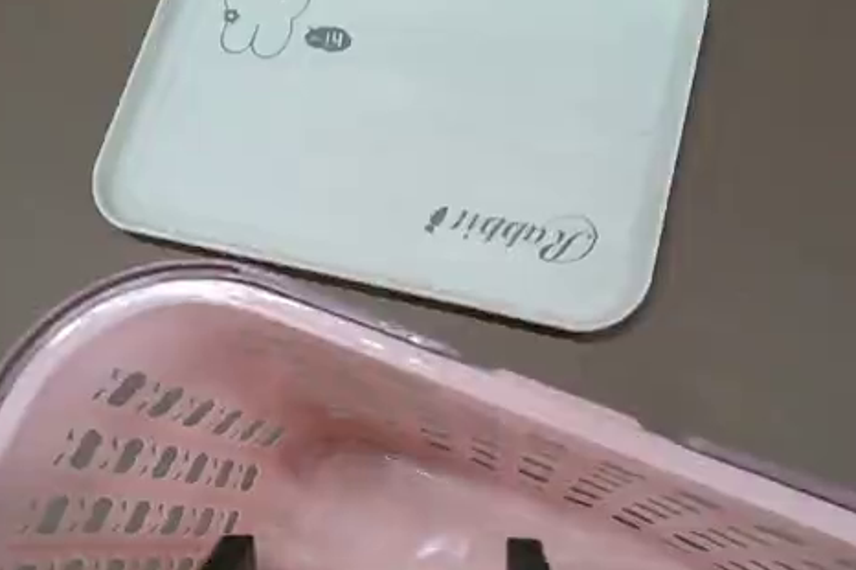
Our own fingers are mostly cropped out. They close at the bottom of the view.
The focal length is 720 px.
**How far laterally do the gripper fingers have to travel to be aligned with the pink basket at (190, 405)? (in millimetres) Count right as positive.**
-76

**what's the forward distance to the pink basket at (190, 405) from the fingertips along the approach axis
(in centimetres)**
10.2

